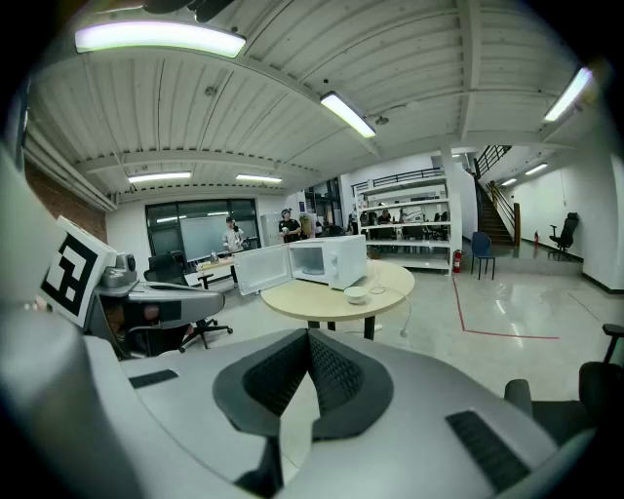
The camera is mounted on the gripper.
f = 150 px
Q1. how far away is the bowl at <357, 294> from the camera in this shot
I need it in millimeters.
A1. 577 millimeters

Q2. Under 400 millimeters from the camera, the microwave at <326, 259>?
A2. no

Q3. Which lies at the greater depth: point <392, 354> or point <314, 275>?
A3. point <314, 275>

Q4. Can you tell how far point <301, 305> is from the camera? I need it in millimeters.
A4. 645 millimeters

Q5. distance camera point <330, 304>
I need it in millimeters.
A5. 618 millimeters

